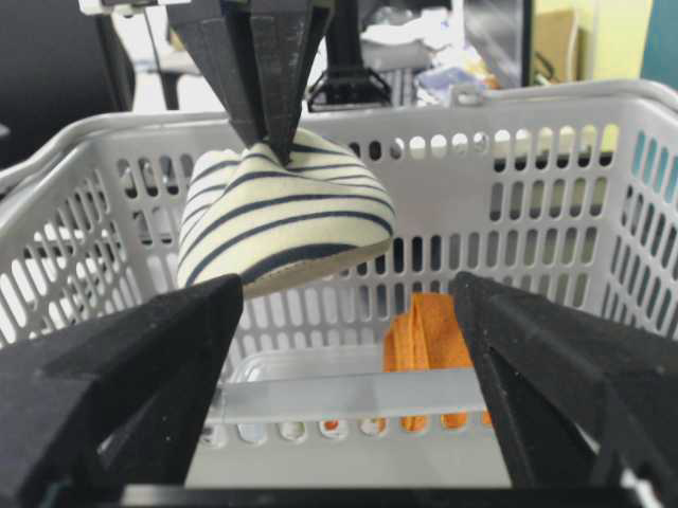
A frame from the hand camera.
the point at column 604, row 385 range from camera: 9.1 cm
the point at column 521, row 310 z distance from camera: 12.0 cm
can see the basket: yes
real distance the point at column 545, row 28 to the folded orange cloth seen at column 424, row 339: 165.0 cm
